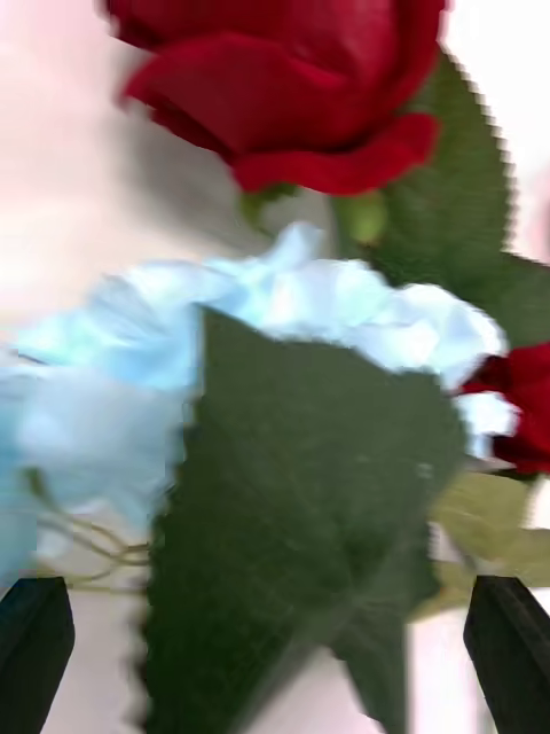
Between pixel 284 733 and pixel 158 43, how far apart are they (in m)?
0.25

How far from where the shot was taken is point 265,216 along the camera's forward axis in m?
0.16

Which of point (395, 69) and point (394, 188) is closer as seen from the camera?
point (395, 69)

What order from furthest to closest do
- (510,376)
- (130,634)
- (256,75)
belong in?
(510,376)
(130,634)
(256,75)

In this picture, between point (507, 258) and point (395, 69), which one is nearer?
point (395, 69)

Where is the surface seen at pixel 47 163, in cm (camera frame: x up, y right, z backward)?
(6.0, -6.6, -13.0)

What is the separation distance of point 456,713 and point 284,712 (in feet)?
0.37

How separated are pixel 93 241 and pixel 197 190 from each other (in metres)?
0.04

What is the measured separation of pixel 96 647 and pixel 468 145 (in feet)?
0.65

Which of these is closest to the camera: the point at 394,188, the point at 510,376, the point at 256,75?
the point at 256,75

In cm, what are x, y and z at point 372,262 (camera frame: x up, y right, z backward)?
(3.5, 3.3, -15.0)

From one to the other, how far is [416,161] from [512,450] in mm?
137

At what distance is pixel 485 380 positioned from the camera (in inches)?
7.82

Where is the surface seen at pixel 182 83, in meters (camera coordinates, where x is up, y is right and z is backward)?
(0.063, -0.020, -0.098)

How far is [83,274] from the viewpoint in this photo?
138 millimetres

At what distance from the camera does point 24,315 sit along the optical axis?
0.13m

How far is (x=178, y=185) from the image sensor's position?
14.6cm

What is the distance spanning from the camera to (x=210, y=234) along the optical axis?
0.15m

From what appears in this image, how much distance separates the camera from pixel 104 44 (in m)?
0.13

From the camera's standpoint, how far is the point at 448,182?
128 mm

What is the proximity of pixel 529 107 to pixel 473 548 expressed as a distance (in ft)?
0.68

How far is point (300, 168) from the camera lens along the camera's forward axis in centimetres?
10.5

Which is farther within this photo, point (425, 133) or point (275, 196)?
point (275, 196)
